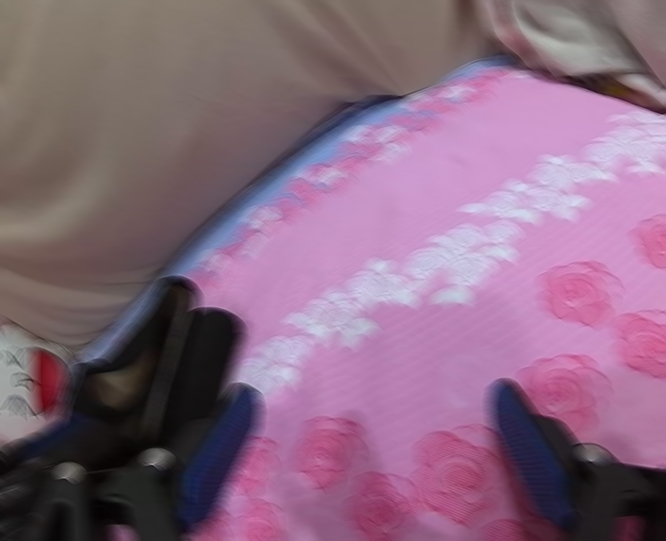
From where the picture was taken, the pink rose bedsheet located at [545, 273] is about 13.3 centimeters away.
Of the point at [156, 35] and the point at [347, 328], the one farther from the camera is the point at [156, 35].
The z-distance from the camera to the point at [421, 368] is 14.2 centimeters.
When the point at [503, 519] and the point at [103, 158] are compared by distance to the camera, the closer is the point at [503, 519].
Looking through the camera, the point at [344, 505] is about 11.6 centimeters away.
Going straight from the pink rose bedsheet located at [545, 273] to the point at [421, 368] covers 7.0 centimeters.
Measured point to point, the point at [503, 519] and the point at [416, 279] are 13.0 centimeters apart.
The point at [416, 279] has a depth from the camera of 18.4 centimeters.
